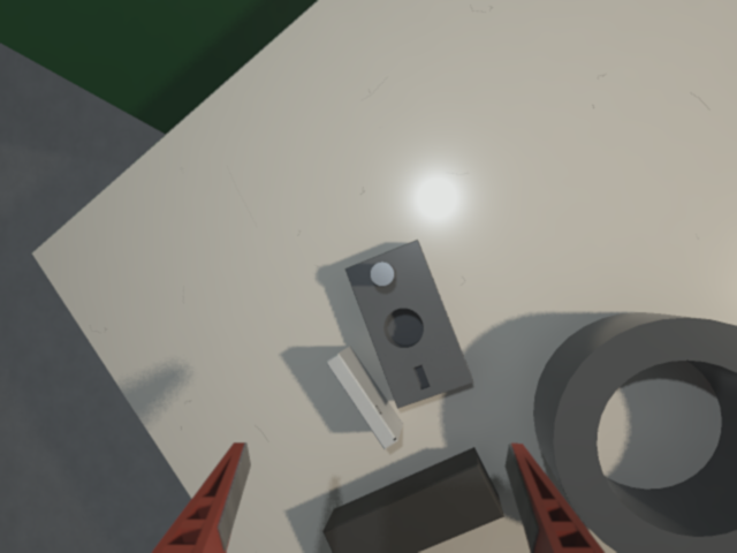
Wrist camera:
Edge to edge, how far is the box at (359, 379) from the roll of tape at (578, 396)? 7 cm
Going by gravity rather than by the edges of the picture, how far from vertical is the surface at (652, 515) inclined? 0°
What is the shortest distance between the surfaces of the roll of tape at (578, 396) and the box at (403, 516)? 3 cm
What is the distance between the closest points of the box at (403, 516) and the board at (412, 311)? 4 cm
